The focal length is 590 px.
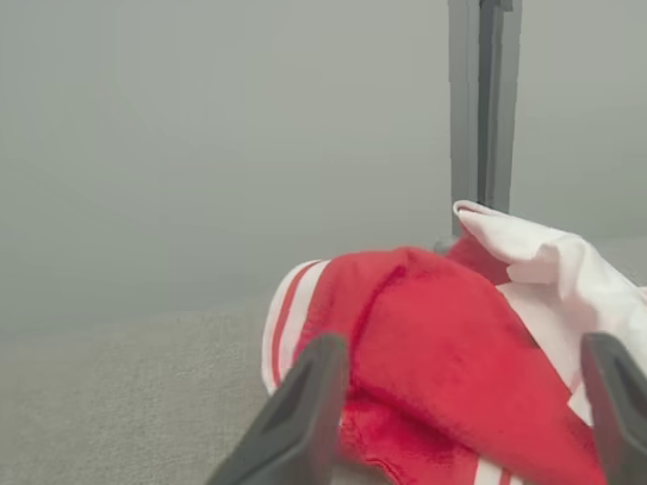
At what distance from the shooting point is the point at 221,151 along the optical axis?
1.902ft

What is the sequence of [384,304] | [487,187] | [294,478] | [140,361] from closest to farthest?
[294,478] < [384,304] < [140,361] < [487,187]

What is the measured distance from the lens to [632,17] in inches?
21.46

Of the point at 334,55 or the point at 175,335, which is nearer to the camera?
the point at 175,335

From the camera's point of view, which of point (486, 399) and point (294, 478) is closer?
point (294, 478)

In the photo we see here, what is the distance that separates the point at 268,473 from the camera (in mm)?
73

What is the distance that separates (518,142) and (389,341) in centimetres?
45.0

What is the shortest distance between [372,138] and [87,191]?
0.257 metres

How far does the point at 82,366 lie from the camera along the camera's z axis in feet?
0.992

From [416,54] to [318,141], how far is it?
0.122 meters

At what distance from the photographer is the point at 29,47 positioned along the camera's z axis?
1.740 ft

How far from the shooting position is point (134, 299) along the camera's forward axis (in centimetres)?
64.1

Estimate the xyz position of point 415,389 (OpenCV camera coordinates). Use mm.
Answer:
(31, 51, 204)

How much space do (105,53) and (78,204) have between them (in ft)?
0.457

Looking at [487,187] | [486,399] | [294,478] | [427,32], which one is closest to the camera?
[294,478]

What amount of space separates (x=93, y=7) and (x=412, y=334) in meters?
0.428

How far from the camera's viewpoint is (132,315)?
64.7cm

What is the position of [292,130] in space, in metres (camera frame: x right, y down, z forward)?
(-0.026, -0.103, 0.575)

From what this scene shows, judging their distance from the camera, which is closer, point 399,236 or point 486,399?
point 486,399

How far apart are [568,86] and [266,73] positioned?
29.8 cm

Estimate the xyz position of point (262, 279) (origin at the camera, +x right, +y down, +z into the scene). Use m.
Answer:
(-0.060, 0.039, 0.642)

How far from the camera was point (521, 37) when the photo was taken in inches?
21.86

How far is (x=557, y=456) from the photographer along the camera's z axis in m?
0.172
